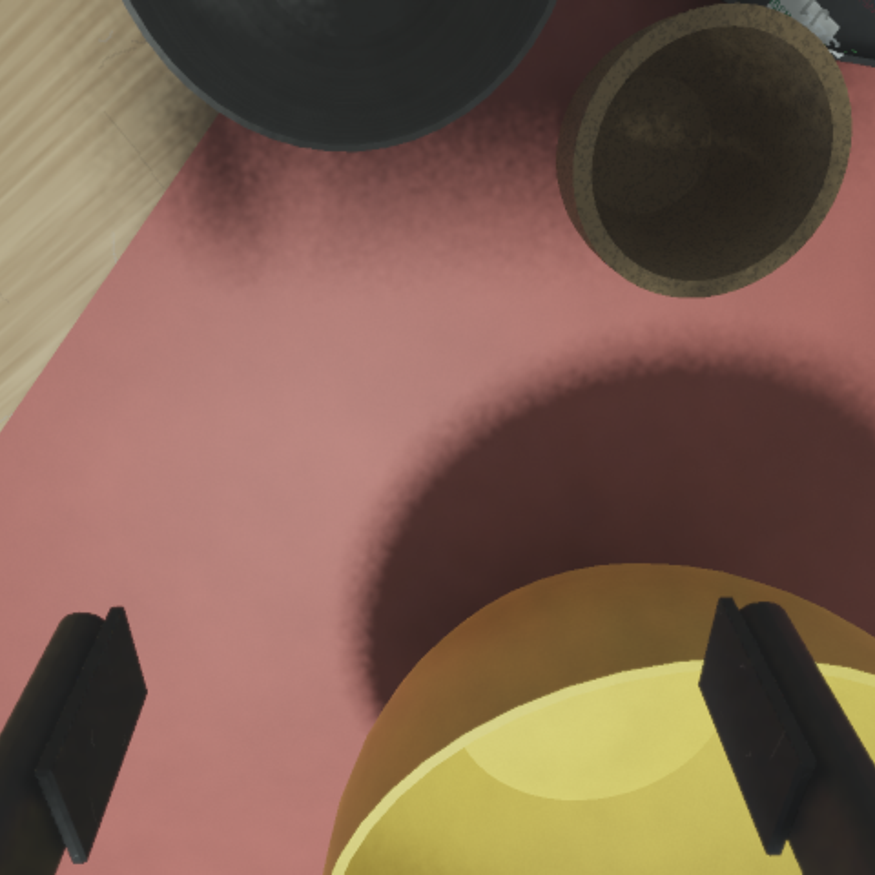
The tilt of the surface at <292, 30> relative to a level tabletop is 40°.
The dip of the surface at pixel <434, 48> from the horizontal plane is 47°.
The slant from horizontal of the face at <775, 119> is 81°.
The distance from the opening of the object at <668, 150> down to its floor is 42 mm.
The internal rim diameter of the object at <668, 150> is 47 mm.
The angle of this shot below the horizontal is 66°.
